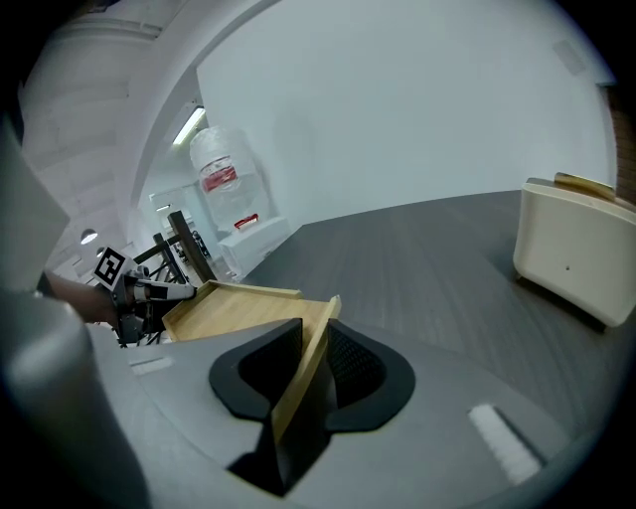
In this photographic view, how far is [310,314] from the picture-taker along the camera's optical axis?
127 millimetres

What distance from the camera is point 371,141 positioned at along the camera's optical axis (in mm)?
483

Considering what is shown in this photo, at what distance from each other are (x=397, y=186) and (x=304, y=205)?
0.42 meters

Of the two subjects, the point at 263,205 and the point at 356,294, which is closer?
the point at 356,294

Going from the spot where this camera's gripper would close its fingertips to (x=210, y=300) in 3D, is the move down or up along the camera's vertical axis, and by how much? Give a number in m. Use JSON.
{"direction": "down", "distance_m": 0.023}

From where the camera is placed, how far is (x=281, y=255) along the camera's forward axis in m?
0.49

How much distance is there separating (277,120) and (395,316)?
80.6 cm

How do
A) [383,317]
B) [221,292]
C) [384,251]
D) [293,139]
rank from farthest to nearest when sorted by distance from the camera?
[293,139], [384,251], [221,292], [383,317]

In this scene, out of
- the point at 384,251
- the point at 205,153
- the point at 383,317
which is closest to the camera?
the point at 383,317

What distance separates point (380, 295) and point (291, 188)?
0.63 meters

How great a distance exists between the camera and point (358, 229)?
1.560 feet

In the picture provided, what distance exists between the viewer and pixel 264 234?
585 millimetres

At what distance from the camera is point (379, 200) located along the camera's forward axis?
22.95 inches

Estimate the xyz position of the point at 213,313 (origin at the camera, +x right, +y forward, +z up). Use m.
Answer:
(-0.132, 0.160, -0.080)

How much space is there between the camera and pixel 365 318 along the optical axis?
0.18m

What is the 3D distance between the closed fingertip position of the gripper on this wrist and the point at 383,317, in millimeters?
118

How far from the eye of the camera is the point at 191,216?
11.835 ft

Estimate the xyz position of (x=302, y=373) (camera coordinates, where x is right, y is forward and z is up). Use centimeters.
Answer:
(-1.0, 8.6, -8.4)

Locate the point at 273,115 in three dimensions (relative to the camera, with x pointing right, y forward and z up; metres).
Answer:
(-0.197, 0.530, 0.605)

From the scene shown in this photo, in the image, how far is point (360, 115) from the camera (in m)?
0.45

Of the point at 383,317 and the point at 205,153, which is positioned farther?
the point at 205,153

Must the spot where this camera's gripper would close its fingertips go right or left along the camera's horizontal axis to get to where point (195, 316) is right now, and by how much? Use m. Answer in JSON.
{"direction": "left", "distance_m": 0.161}

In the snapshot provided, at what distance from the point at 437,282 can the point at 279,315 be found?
0.722 feet

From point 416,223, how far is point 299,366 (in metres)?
0.44

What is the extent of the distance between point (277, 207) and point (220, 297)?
0.64 metres

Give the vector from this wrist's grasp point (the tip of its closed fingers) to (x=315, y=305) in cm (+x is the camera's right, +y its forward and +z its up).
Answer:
(0.5, 2.6, 0.3)

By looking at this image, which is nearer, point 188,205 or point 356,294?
point 356,294
